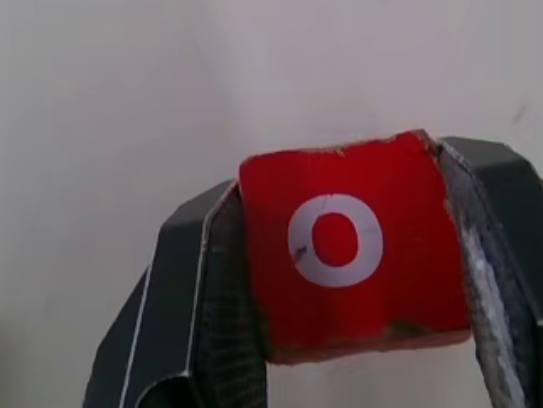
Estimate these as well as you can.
Prompt: So how far away from us is the spot at pixel (344,262) in this picture?
A: 9.7 cm
B: 2.4 cm
C: 4.9 cm
Response: A

Prompt: For this image, determine the depth of the spot at pixel (272,100).
A: 8.7 cm
B: 14.0 cm
C: 22.5 cm
Response: B

Prompt: what is distance of the spot at pixel (311,312) to the camera
A: 9.6 cm
B: 6.3 cm
C: 14.5 cm
Response: A

Prompt: Estimate the distance from the camera to the spot at pixel (279,167).
A: 5.4 cm
B: 10.3 cm
C: 36.5 cm
D: 19.4 cm
Response: B

